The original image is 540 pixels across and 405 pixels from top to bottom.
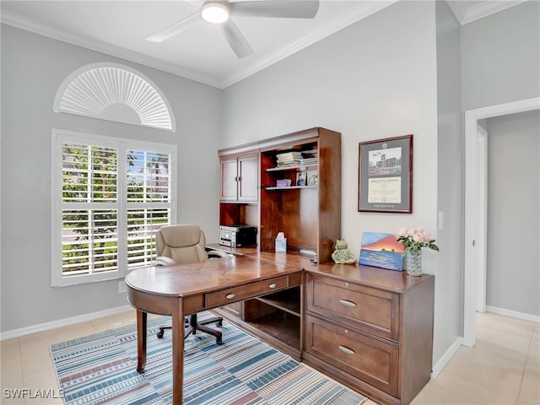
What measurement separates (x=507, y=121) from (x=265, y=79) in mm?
2877

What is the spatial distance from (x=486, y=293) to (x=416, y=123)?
2583mm

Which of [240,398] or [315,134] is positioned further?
[315,134]

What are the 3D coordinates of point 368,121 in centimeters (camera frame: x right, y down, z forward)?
(89, -73, 265)

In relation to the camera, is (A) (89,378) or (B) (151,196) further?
(B) (151,196)

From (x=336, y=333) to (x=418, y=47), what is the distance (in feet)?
7.66

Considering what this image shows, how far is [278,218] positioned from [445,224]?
5.42ft

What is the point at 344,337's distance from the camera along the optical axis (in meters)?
2.18

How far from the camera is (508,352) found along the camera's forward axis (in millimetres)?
2629

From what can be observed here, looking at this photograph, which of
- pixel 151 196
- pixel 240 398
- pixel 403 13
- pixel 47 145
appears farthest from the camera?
pixel 151 196

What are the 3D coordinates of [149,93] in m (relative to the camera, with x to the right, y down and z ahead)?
(-1.54, -1.40, 3.75)

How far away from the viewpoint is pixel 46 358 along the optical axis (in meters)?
2.51

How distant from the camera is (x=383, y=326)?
6.44ft

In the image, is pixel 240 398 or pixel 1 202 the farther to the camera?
pixel 1 202

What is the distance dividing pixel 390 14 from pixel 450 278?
91.2 inches

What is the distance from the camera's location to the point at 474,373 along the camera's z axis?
2.32m

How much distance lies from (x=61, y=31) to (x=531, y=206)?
5.38 meters

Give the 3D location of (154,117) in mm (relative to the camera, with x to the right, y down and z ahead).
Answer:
(-1488, -1095, 3795)

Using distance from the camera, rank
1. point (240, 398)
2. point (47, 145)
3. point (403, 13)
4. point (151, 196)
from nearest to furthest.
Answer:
1. point (240, 398)
2. point (403, 13)
3. point (47, 145)
4. point (151, 196)

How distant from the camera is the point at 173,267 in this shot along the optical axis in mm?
2502

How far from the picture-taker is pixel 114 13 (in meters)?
2.74

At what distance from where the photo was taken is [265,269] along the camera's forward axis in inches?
96.9

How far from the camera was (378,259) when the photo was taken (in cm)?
247
